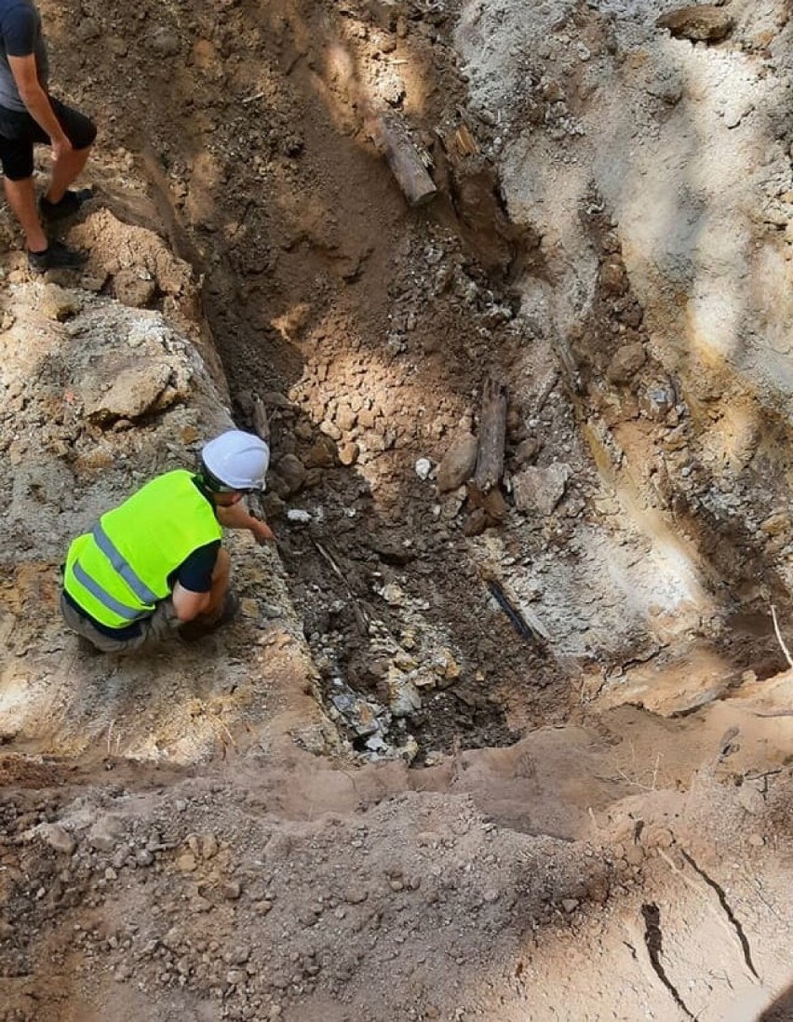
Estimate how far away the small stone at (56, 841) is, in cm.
273.4
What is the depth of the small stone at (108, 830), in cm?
279.7
